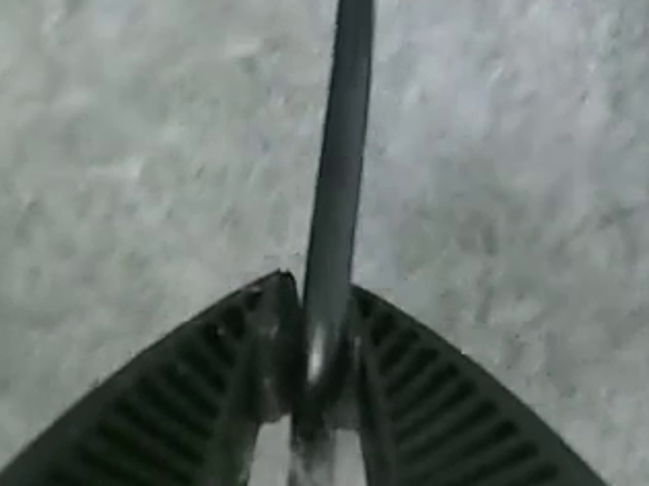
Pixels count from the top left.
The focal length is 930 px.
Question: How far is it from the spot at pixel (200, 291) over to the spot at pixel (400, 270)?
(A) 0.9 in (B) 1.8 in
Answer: B

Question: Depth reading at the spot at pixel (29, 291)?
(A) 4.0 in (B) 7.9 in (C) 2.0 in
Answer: B

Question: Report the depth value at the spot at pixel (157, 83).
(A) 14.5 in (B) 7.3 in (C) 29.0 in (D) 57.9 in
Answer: B

